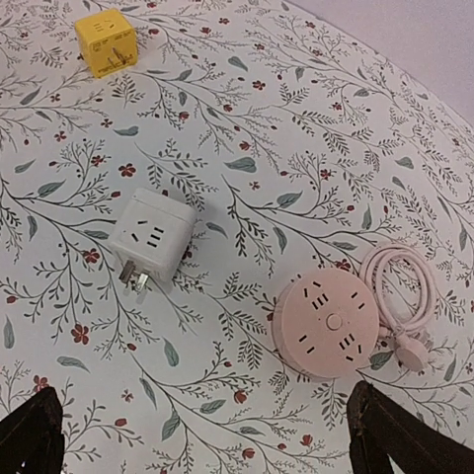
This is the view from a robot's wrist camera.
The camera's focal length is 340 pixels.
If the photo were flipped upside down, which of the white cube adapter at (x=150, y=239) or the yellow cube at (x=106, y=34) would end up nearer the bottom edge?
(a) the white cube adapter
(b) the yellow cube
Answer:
(b)
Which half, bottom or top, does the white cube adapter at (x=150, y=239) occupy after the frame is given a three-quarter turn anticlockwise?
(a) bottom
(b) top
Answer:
(b)
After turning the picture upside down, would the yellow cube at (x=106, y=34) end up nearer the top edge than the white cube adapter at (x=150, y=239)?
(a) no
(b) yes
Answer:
(a)
